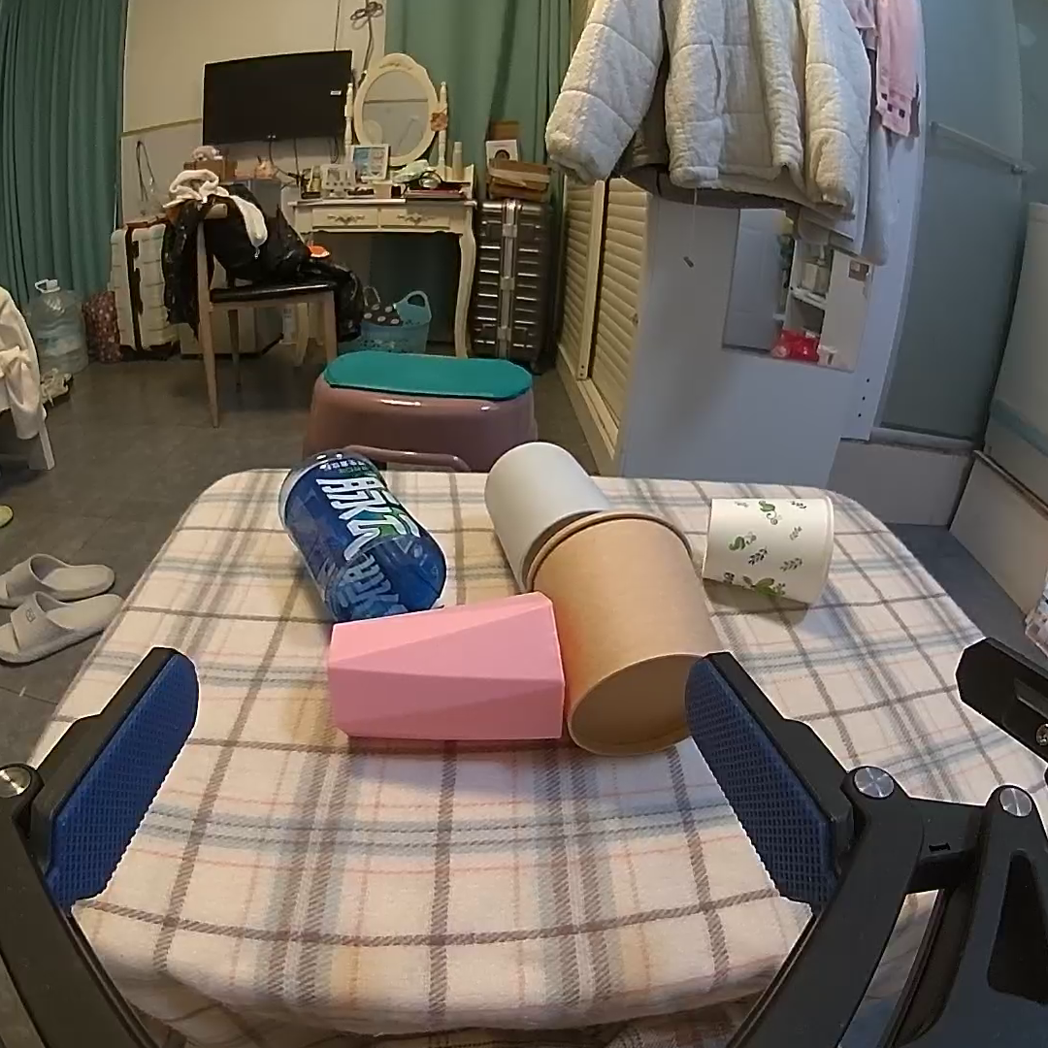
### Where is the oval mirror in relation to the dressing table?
The oval mirror is on top of the dressing table.

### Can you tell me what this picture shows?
A gripper with blue pads reaches over a plaid-covered surface holding several cups and containers lying on their sides, with a lived-in room behind it.

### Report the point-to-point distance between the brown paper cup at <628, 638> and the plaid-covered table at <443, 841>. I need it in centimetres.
Approximately 11.2 cm

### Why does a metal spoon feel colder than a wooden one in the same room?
Metal conducts heat away from your hand faster than wood does.

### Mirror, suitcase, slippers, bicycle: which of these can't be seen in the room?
Bicycle

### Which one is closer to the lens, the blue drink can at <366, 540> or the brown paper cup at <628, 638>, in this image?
The brown paper cup

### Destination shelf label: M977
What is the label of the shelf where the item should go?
M977

